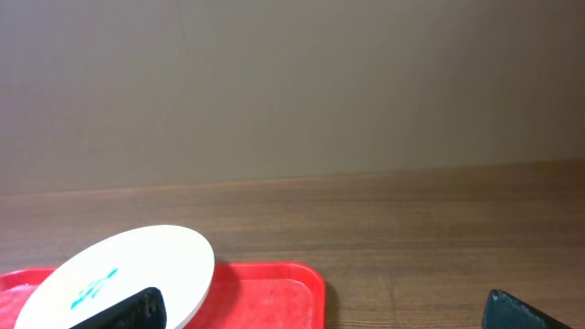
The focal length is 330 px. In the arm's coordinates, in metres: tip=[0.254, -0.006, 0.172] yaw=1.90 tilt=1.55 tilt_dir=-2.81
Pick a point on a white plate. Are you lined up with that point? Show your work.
White plate: at (155, 255)
Where the gripper would land if lowered vertically: below the picture
Gap right in the picture ≈ -0.216 m
Gap up in the picture ≈ 0.247 m
Picture right, in the arm's axes = (cos(yaw), sin(yaw)) = (cos(1.90), sin(1.90)) = (-0.323, 0.946)
Picture up, in the arm's axes = (-sin(yaw), cos(yaw)) = (-0.946, -0.323)
Move = gap right · picture right + gap up · picture up = -0.216 · (-0.323, 0.946) + 0.247 · (-0.946, -0.323) = (-0.164, -0.284) m
Goal = tip + move = (0.254, -0.006) + (-0.164, -0.284) = (0.090, -0.290) m
Length of the move = √((-0.164)² + (-0.284)²) = 0.328 m
Lined up (within 0.02 m)? 0.328 ≥ 0.02, so no
